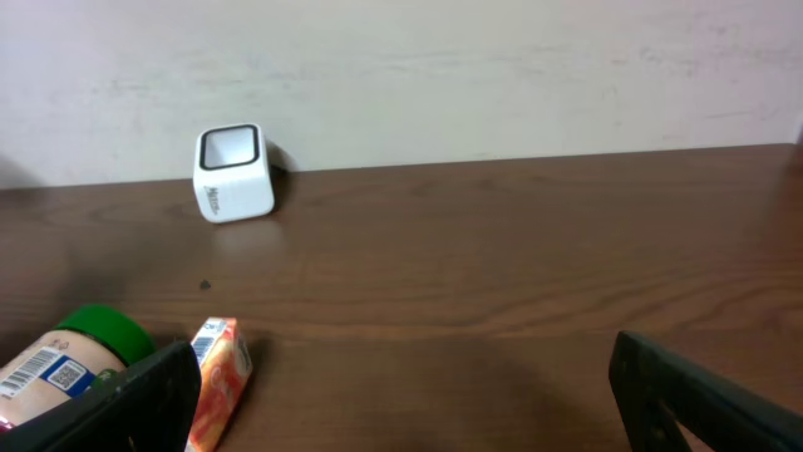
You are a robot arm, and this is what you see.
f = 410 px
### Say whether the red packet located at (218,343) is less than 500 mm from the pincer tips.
Yes

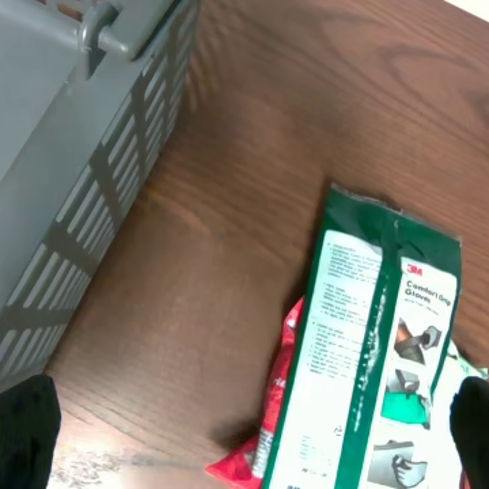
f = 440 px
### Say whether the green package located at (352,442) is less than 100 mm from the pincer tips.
No

